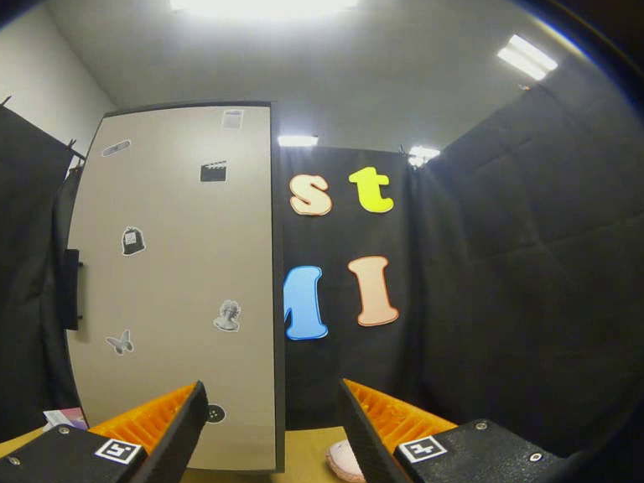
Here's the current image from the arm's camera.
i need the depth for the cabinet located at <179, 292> ~13.5in
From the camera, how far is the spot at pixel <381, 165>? ~51.0in
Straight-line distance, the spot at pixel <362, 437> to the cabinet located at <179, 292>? ~13.5in
